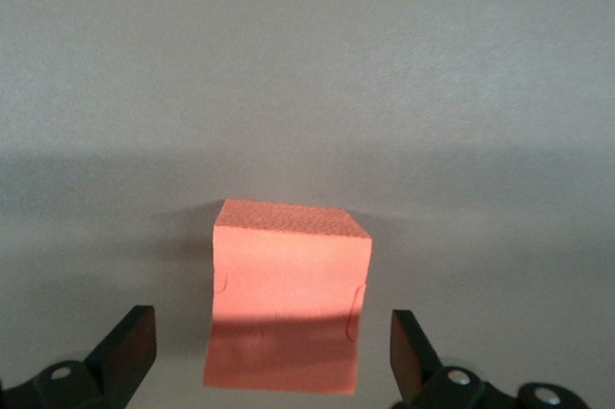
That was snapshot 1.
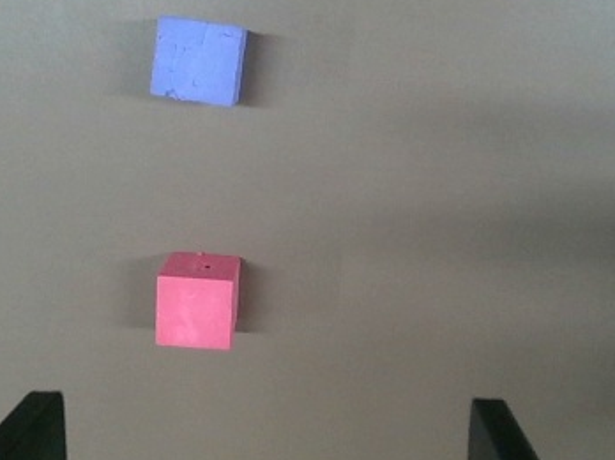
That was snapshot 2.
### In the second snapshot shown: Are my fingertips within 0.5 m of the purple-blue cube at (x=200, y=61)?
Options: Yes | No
Yes

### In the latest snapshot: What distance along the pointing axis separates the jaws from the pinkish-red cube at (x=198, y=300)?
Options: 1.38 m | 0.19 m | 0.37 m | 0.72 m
0.37 m

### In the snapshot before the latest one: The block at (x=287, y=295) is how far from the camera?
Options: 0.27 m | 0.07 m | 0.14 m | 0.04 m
0.14 m

